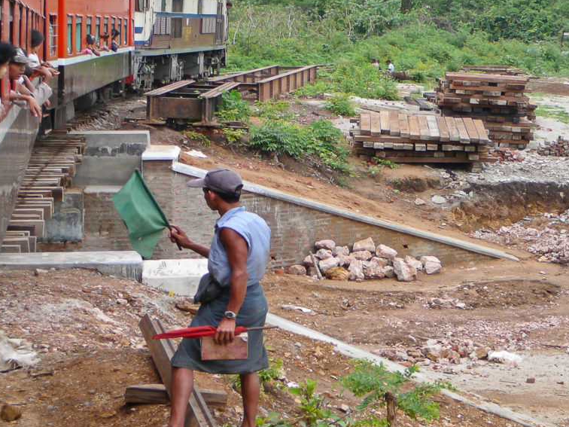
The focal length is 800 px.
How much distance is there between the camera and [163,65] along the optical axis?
24.1 metres

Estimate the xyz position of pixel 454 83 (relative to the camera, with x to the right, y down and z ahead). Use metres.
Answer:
(4.20, -3.23, 19.63)

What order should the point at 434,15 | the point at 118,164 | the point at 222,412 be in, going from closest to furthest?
the point at 222,412 < the point at 118,164 < the point at 434,15

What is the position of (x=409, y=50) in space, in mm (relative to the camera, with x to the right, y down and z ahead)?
(6089, -7987, 38817)

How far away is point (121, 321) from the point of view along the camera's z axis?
7470mm

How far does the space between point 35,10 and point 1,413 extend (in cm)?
573

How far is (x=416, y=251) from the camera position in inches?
549

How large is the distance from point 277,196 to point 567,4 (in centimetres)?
4191

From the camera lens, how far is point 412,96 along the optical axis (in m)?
26.2

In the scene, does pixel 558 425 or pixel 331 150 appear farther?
pixel 331 150

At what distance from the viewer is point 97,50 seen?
1514 centimetres

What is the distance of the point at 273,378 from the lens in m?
6.59

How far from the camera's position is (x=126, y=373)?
5.70 m

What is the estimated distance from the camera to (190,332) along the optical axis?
440 centimetres

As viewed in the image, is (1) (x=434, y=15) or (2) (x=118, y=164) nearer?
(2) (x=118, y=164)

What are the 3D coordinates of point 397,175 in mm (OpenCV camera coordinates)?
(2390, -816, 16905)

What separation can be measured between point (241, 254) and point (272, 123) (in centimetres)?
1275

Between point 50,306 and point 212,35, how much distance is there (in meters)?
22.7

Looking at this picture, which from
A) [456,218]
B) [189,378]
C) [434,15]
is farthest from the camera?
[434,15]

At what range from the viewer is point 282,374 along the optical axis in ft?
24.1

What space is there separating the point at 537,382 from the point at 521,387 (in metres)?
0.24

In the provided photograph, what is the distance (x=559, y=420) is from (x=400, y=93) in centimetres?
2033

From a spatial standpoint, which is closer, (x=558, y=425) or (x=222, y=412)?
(x=222, y=412)
